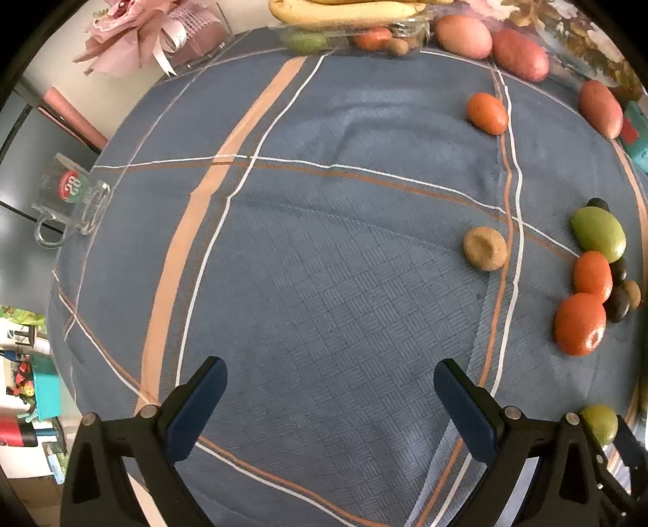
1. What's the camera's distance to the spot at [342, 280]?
Seen from the camera, the spot at [342, 280] lies at a depth of 5.6 inches.
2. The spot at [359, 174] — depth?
In camera coordinates, the spot at [359, 174] has a depth of 6.1 inches.
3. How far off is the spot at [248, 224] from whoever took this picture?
Looking through the camera, the spot at [248, 224] is about 6.4 inches away.
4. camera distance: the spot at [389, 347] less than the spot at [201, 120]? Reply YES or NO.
YES.
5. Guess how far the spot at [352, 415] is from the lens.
The distance between the lens and the spot at [352, 415] is 4.9 inches.
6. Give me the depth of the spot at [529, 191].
Along the camera's viewing axis, the spot at [529, 191] is 5.1 inches out.
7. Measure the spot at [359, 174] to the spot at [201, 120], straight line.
The spot at [359, 174] and the spot at [201, 120] sit about 8.2 inches from each other.
